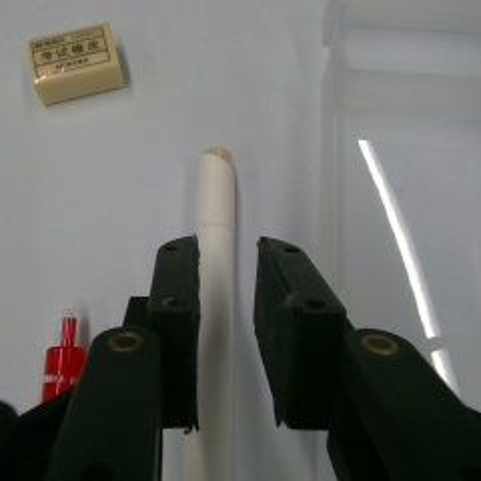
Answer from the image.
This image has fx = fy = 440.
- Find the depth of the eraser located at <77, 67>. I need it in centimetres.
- 15.7 cm
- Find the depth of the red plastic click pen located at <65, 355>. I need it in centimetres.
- 12.3 cm
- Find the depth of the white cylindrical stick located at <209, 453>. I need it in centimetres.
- 9.9 cm
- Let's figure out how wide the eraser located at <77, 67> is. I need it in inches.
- 1.2 in
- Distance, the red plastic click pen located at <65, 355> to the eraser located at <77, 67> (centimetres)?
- 10.1 cm
